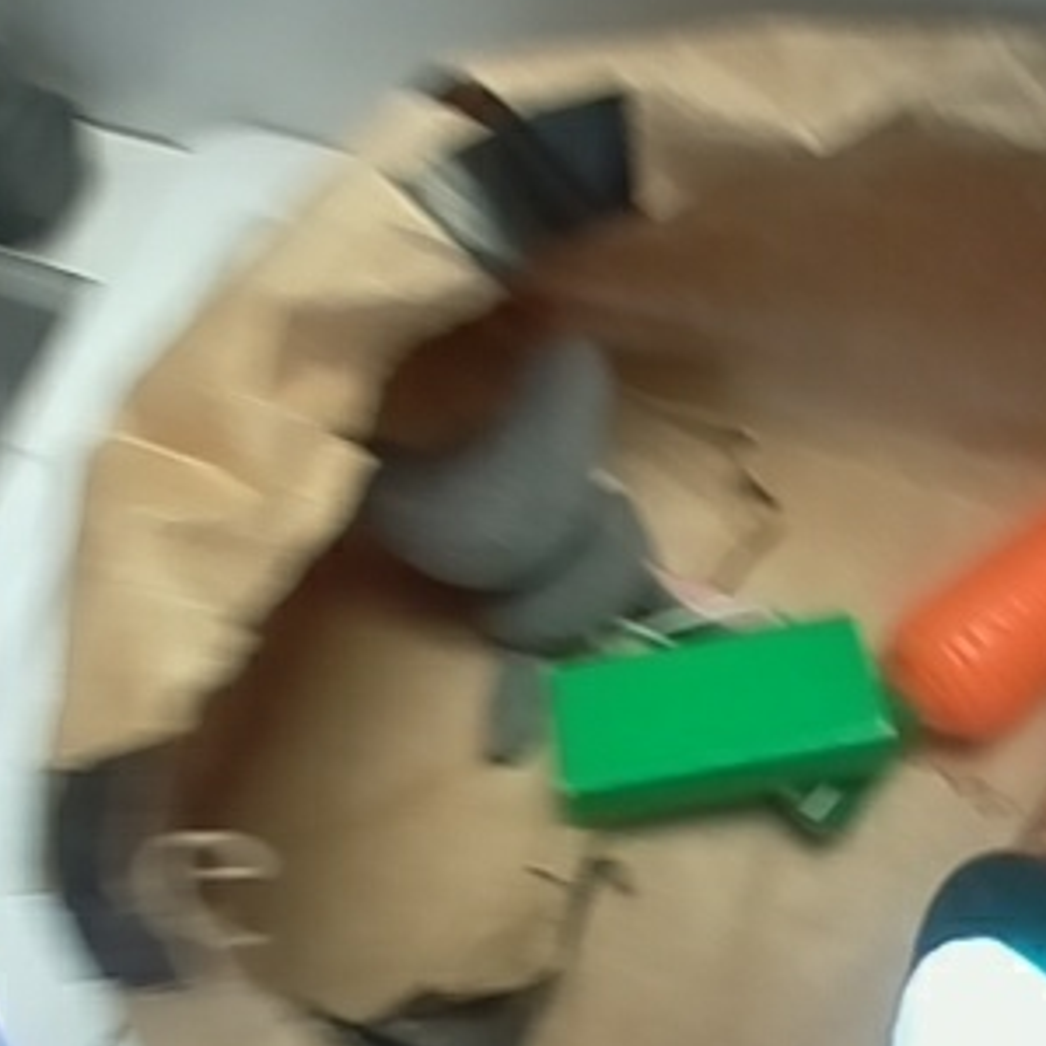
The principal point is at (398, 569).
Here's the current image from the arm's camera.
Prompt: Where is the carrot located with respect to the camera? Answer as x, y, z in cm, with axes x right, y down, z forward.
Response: (11.6, 0.9, 21.3)

